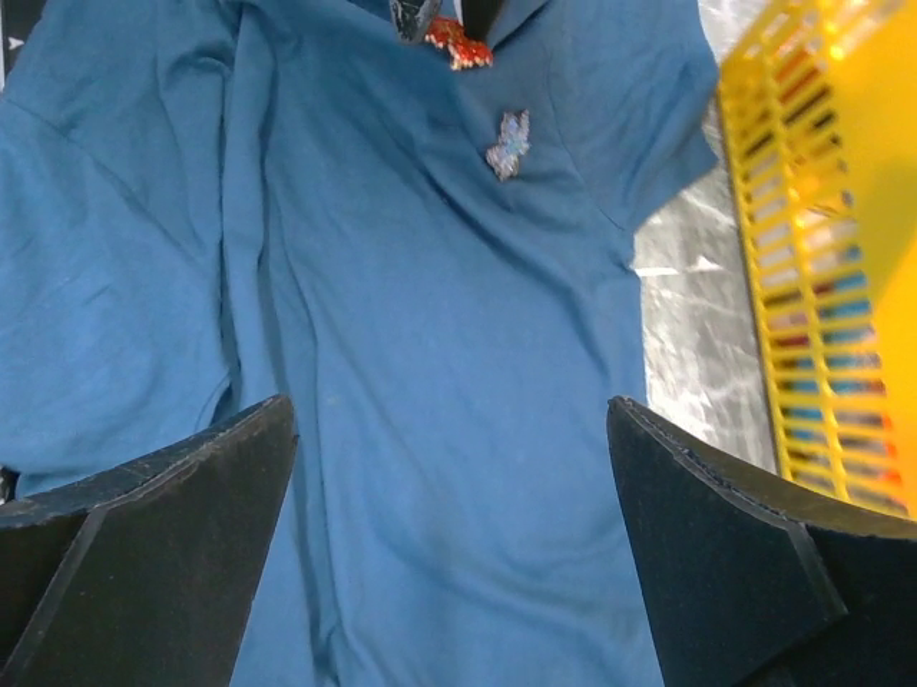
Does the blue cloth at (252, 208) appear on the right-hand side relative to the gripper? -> no
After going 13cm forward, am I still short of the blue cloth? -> yes
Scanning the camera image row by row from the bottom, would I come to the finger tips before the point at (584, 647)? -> no
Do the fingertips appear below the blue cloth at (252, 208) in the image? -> yes
